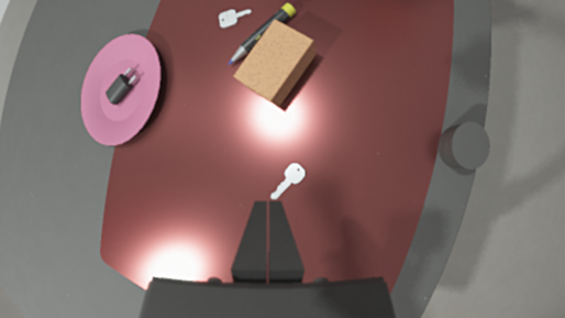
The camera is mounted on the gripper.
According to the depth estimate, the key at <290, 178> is 32.0 centimetres from the camera.
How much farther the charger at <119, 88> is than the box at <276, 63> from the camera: 6.1 centimetres.
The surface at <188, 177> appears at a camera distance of 34.7 centimetres.
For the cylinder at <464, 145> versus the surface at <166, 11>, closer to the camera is the cylinder at <464, 145>.
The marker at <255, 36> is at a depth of 31.4 centimetres.
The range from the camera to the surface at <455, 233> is 28.5 centimetres.
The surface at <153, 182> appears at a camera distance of 35.8 centimetres.
